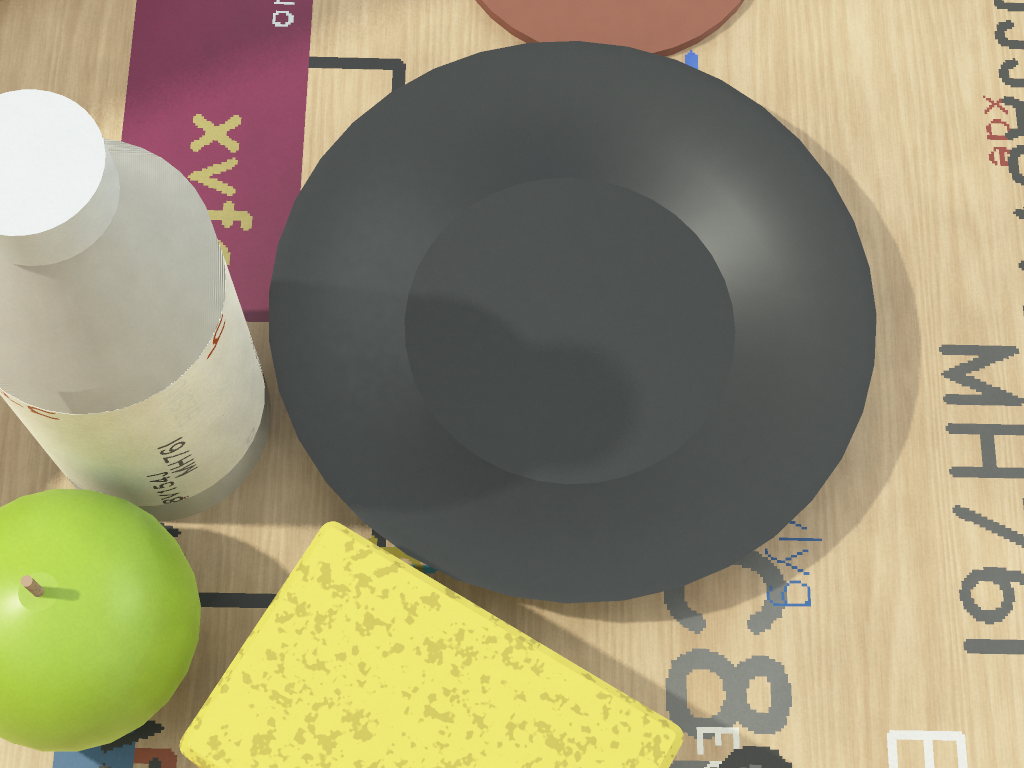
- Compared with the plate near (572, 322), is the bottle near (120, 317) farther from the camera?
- No.
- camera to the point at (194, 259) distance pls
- 33.2 centimeters.
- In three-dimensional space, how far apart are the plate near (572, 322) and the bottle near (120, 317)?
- 15.0 centimeters.
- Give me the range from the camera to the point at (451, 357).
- 43.3 centimeters.
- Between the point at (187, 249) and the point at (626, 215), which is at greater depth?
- The point at (626, 215).
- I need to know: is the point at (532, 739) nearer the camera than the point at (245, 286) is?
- Yes.
